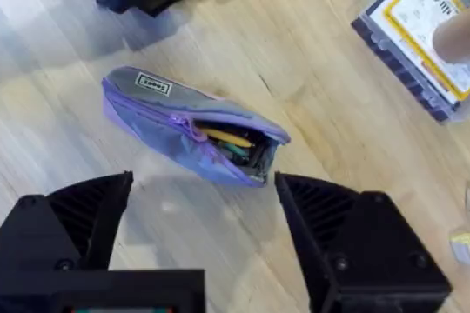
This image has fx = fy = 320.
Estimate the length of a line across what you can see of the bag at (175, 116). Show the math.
True span ≈ 21.1 cm
Edge pixels: (103, 78), (271, 166)
Span in the image = √((271 - 103)² + (166 - 78)²) = 190 px
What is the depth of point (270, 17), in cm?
43.1
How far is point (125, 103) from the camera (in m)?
0.326
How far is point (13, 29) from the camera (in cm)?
39.5
